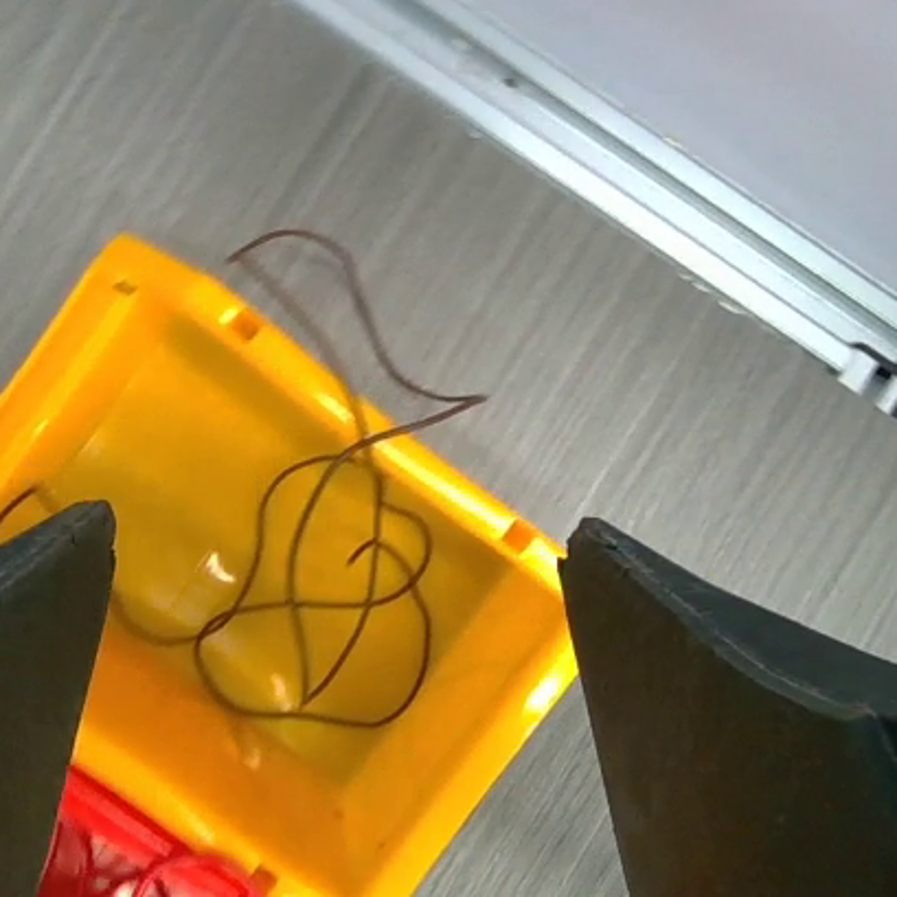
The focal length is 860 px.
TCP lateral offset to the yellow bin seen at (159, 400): 2.5 inches left
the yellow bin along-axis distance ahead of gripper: 4.4 inches
